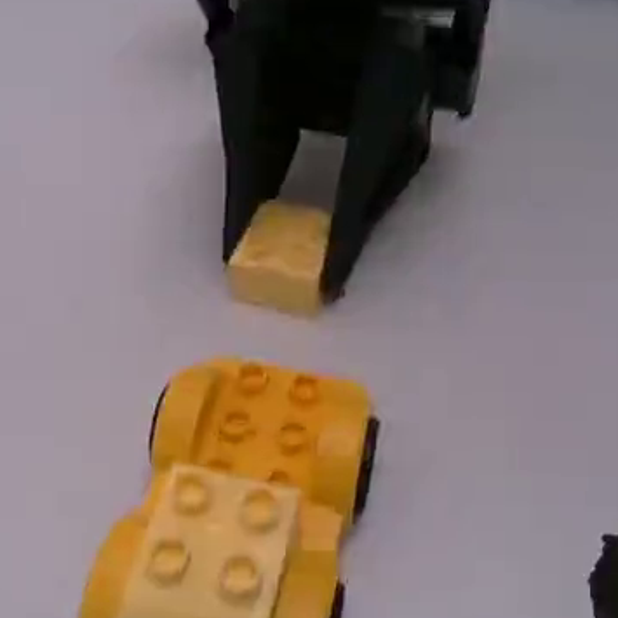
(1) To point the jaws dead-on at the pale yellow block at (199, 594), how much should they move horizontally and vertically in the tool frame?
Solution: Left 1.4 cm, down 4.2 cm
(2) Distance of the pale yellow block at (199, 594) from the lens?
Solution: 14.5 cm
